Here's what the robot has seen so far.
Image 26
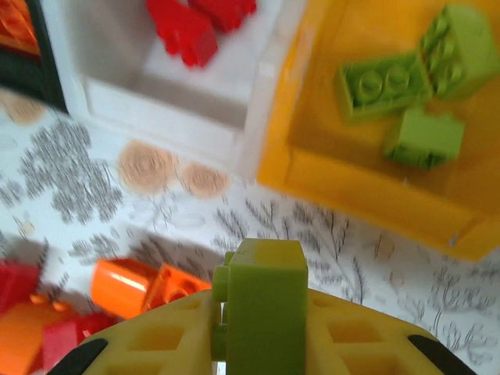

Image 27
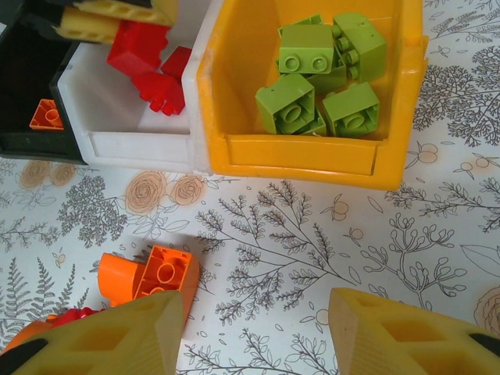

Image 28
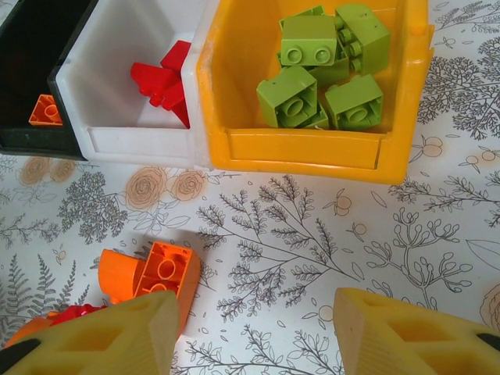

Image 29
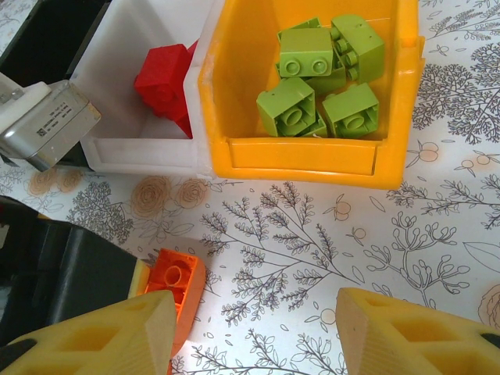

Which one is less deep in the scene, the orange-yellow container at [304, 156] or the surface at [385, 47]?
The orange-yellow container at [304, 156]

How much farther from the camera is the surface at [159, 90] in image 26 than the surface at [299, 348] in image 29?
1.3 inches

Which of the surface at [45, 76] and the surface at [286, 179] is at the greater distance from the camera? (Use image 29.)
The surface at [45, 76]

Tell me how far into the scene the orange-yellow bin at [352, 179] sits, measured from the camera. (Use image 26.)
5.9 inches

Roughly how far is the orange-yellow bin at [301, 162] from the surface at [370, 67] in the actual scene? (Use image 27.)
3.8 inches

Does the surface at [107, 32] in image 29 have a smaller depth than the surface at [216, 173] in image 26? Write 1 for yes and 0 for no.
0

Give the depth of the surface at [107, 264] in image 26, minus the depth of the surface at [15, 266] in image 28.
-4.1 inches

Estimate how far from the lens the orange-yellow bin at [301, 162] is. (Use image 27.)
7.3 inches

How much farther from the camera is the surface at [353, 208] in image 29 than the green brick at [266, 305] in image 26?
5.3 inches

